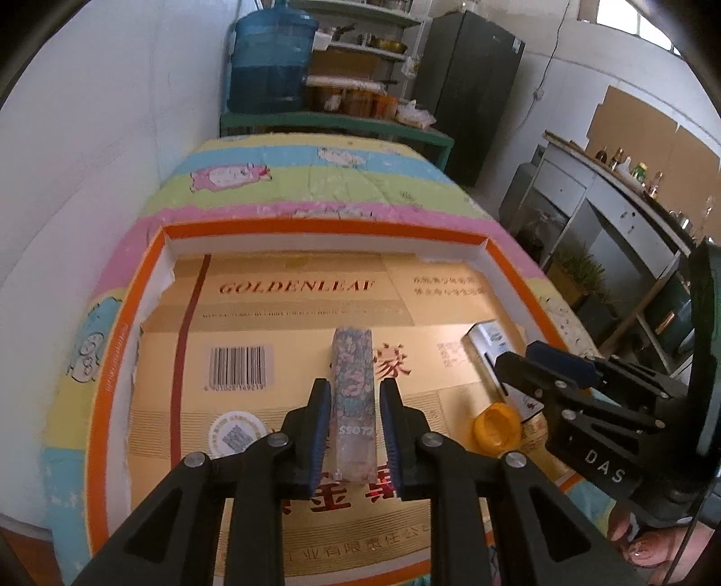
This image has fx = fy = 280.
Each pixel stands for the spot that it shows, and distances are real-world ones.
1. Quick check: how far is point <372, 314> from point <566, 396>?
12.9 cm.
2. How much more depth does point <566, 396> have than point <438, 468>?
3.4 cm.
3. Checking: how far is point <480, 398> from my camera right now?
15.9 cm.
